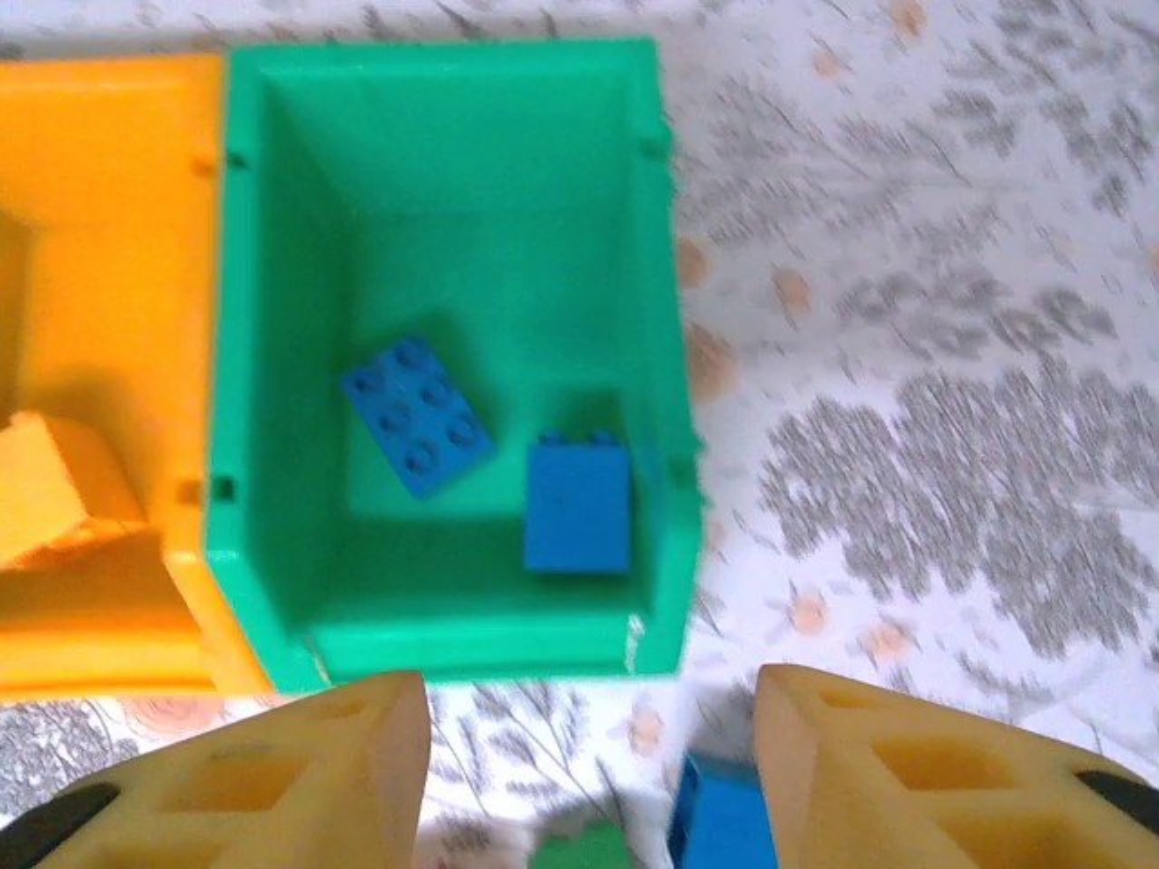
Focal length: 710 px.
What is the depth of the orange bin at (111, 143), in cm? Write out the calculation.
Real size ≈ 18.1 cm
Edge pixels: (120, 60), (134, 692)
Apparent size = √((134 − 120)² + (692 − 60)²) = 632 px
Distance = focal length × real size ÷ apparent size = 710 × 18.1 ÷ 632 = 20.3 cm
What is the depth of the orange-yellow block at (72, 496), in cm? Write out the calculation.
Real size ≈ 4.2 cm
Edge pixels: (72, 422), (72, 553)
Apparent size = 553 − 422 = 131 px
Distance = focal length × real size ÷ apparent size = 710 × 4.2 ÷ 131 = 22.8 cm
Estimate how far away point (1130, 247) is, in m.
0.27
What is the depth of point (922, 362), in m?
0.26
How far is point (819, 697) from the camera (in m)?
0.08
